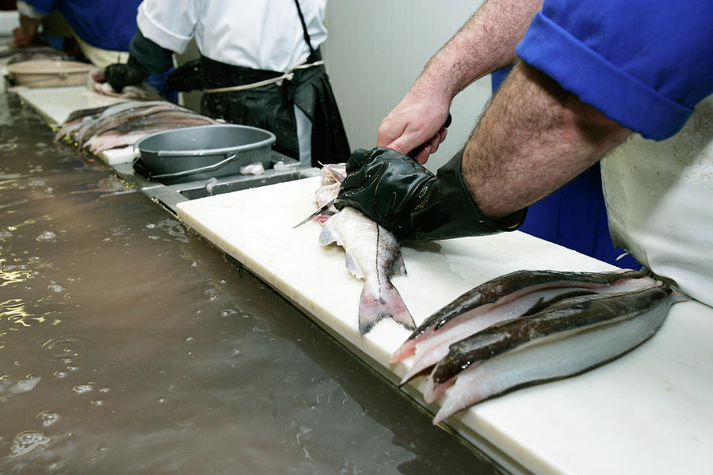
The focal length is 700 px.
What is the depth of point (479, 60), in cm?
129.3
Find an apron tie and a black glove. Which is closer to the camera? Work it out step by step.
Apron tie: pixel (267, 81), depth ≈ 200.0 cm
Black glove: pixel (415, 198), depth ≈ 100.8 cm
Depths: 100.8 < 200.0
Closer: black glove
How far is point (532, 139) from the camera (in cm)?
75.9
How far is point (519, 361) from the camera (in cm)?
74.7
